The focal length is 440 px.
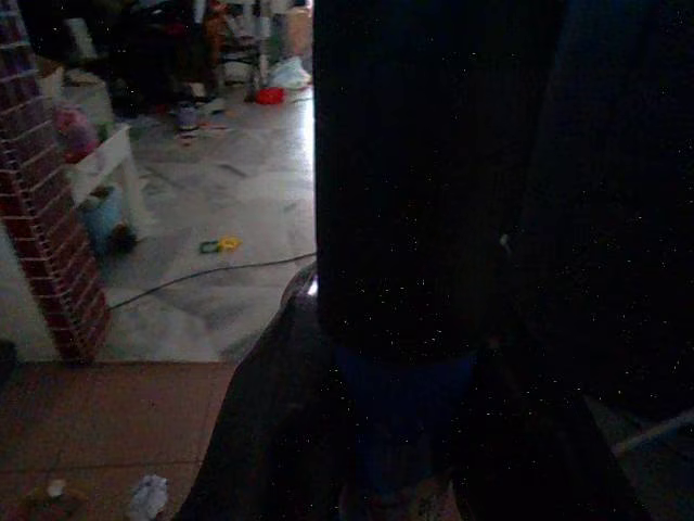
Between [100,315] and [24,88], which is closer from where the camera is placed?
[24,88]

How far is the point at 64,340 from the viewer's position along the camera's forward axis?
1.047 meters

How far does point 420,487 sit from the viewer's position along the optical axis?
71mm

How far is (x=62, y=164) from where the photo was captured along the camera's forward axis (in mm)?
989

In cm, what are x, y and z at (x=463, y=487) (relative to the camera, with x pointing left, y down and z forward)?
(-1.8, 3.5, 6.7)

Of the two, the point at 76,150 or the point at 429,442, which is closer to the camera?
the point at 429,442

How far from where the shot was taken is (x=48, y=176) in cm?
92.6

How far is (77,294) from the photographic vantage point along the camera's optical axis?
104.0 cm

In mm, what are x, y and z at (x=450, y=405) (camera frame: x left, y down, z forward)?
(-15, 22, 64)

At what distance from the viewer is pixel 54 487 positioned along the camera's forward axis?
83.3cm

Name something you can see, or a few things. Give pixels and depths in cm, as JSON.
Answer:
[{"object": "blue handle", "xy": [407, 418], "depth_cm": 6.4}]

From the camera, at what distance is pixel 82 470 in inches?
34.84

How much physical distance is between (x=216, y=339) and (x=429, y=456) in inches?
47.22

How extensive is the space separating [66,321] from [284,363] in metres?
1.154

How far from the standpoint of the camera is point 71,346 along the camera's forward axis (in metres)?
1.059

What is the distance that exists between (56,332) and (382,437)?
1.195 meters

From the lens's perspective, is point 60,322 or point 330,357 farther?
point 60,322

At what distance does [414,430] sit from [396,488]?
0.043 ft
